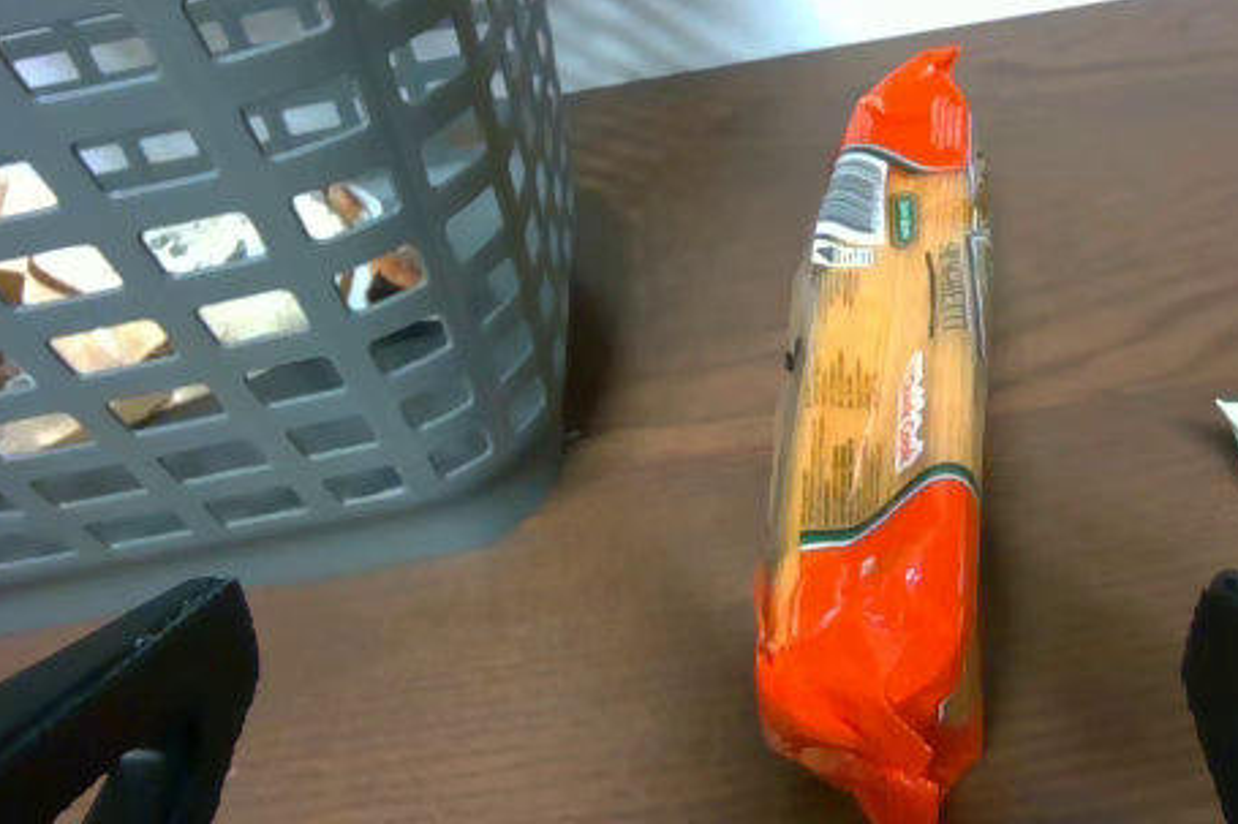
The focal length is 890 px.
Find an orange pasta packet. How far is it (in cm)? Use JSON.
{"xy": [869, 643], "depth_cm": 18.1}
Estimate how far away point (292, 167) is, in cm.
18.8
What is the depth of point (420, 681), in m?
0.265
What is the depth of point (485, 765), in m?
0.242
